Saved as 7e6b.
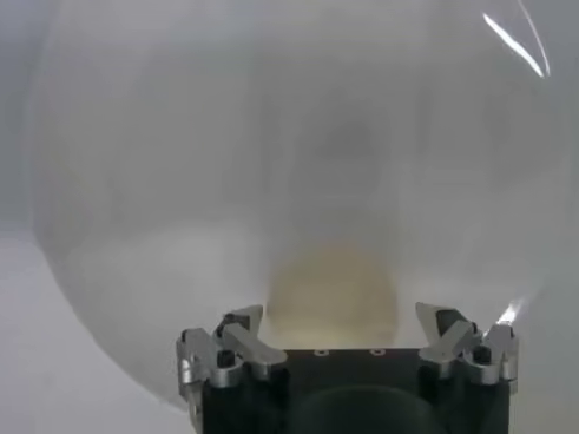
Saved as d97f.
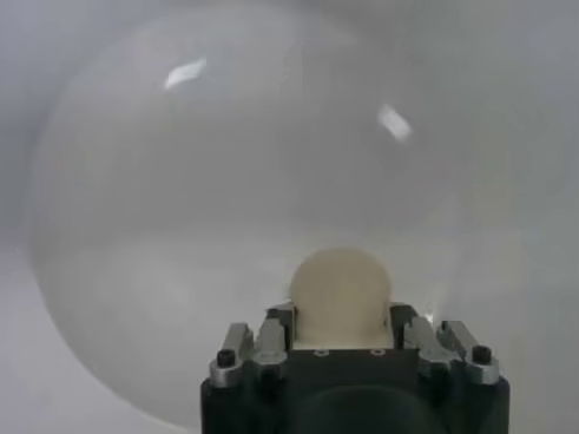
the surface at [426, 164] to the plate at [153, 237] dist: 22.4 cm.
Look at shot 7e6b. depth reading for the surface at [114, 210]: 22.4 cm.
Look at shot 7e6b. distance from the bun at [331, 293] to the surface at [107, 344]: 13.4 cm.
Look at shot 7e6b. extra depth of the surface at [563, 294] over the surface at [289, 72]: 4.0 cm.
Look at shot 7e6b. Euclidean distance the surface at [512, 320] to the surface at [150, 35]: 29.5 cm.
